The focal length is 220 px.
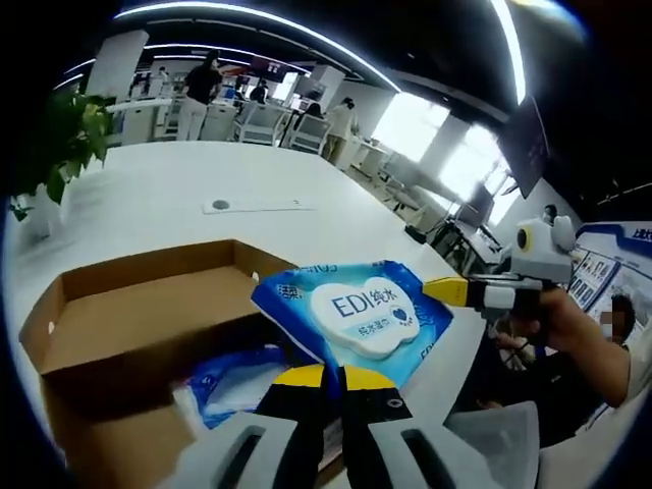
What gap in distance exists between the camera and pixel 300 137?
99.25 inches

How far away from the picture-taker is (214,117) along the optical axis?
1885mm

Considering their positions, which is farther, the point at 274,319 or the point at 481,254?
the point at 481,254

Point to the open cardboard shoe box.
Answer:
[112,316]

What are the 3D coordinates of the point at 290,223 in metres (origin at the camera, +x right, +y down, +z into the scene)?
(-0.104, -0.095, 0.479)

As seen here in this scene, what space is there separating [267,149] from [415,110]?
14.978ft

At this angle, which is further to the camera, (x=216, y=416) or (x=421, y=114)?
(x=421, y=114)

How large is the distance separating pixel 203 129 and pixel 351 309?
9.751ft

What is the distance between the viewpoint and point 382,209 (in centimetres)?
85.5

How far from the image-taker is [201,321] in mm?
154

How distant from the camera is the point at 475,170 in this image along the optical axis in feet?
10.63

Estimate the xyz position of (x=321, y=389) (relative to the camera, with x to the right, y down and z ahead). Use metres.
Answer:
(-0.006, 0.053, 0.081)

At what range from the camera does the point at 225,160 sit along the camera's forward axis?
60.8cm

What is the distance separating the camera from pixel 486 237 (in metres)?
1.46

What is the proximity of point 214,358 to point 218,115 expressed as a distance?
295.9 cm

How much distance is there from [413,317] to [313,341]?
0.10m

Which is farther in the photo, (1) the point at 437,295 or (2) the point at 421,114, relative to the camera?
(2) the point at 421,114

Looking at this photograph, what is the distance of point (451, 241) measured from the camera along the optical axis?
1949 millimetres
